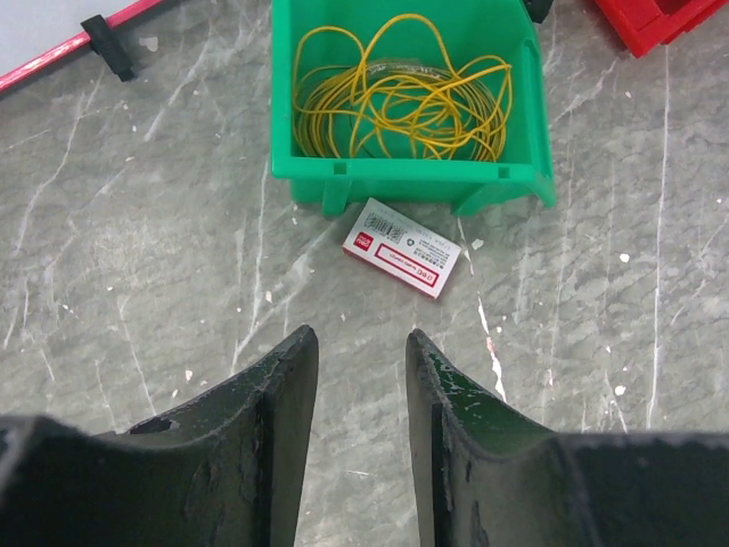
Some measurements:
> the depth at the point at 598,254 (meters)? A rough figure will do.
0.35 meters
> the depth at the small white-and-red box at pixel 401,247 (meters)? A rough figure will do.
0.31 meters
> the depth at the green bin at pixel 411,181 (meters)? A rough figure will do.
0.28 meters
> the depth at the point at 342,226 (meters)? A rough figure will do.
0.33 meters
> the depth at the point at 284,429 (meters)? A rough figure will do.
0.10 meters
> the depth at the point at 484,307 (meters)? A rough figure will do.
0.33 meters
